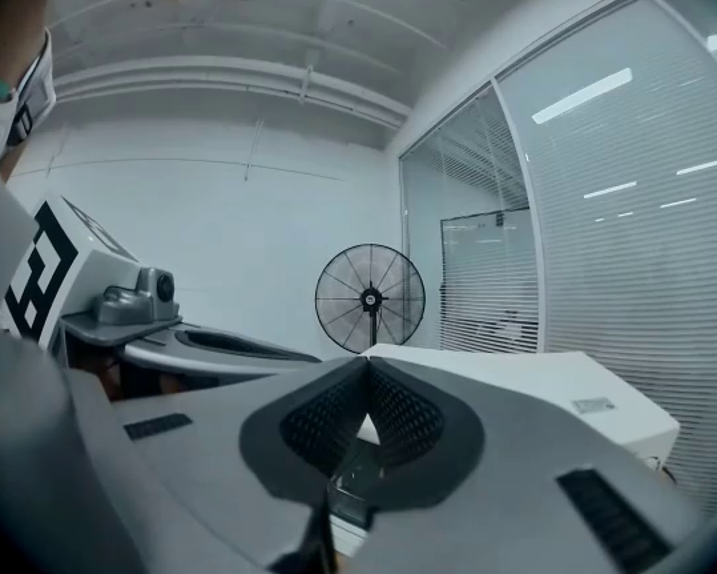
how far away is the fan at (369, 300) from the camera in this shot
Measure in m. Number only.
1.44
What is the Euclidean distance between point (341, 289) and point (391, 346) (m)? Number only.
1.03
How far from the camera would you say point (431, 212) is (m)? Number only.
1.36
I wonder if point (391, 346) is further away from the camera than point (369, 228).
Nope
